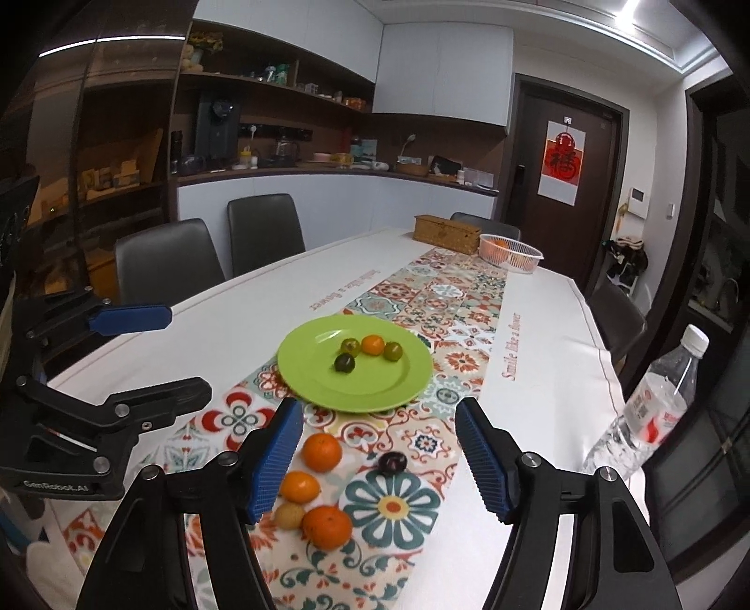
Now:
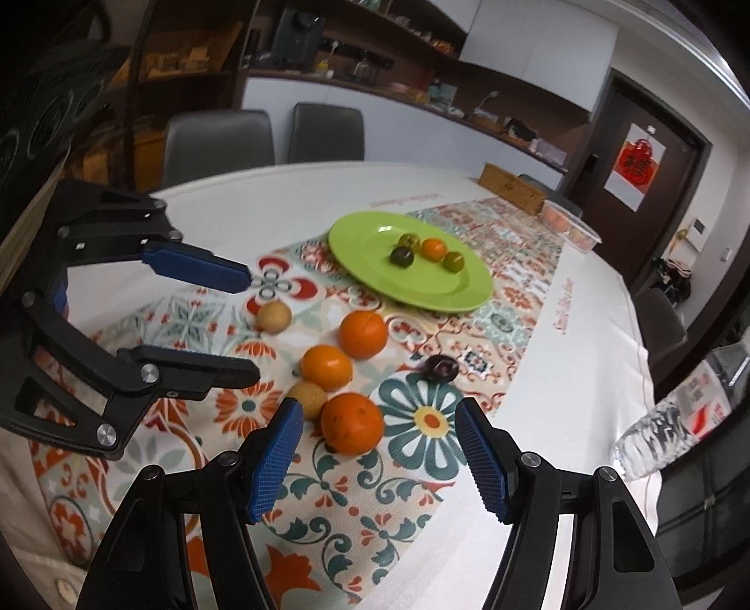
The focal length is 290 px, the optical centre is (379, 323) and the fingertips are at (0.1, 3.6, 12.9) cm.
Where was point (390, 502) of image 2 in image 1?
[373, 574]
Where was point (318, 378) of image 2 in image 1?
[295, 498]
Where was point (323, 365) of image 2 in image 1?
[296, 486]
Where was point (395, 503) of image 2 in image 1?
[377, 574]
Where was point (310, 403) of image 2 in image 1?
[292, 519]
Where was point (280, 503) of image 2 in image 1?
[291, 589]
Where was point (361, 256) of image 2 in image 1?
[308, 375]
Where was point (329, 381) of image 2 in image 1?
[303, 498]
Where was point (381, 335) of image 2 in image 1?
[336, 451]
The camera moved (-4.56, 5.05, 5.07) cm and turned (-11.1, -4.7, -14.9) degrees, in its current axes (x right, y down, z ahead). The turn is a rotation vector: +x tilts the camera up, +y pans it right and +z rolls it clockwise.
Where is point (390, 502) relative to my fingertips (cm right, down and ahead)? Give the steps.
Same point in image 1: (373, 574)
Lens distortion: too large to triangulate
Estimated depth ≈ 16.0 cm
Right of the camera ≈ 0.7 cm
Down from the camera ≈ 11.5 cm
Offset = (right, down, depth) - fingertips = (0.7, 11.5, 16.0) - (0.1, 3.6, 12.9) = (0.6, 7.9, 3.1) cm
Between the fingers? no
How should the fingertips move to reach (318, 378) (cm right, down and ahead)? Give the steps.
Same point in image 1: (295, 498)
Lens distortion: too large to triangulate
Estimated depth ≈ 19.5 cm
Right of the camera ≈ -4.2 cm
Down from the camera ≈ 3.9 cm
Offset = (right, down, depth) - fingertips = (-4.2, 3.9, 19.5) - (0.1, 3.6, 12.9) = (-4.3, 0.3, 6.6) cm
Between the fingers? no
